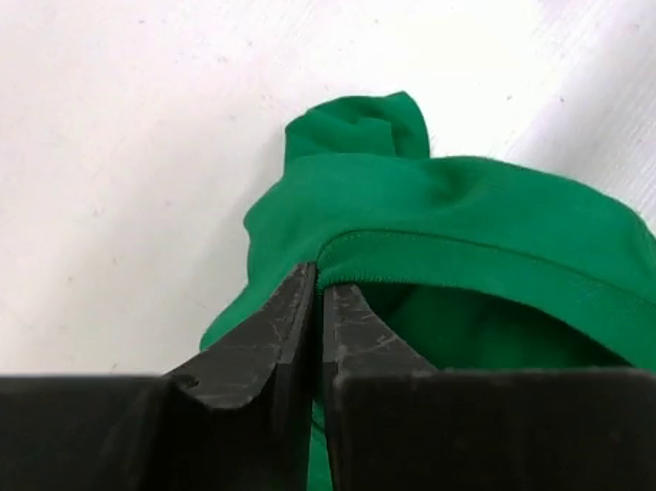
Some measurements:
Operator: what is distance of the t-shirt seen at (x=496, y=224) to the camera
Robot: 20.1 centimeters.
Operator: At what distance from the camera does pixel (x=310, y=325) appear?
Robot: 11.9 centimeters.
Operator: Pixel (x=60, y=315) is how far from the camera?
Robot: 36.9 centimeters.
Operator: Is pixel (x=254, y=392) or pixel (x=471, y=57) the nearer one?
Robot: Pixel (x=254, y=392).
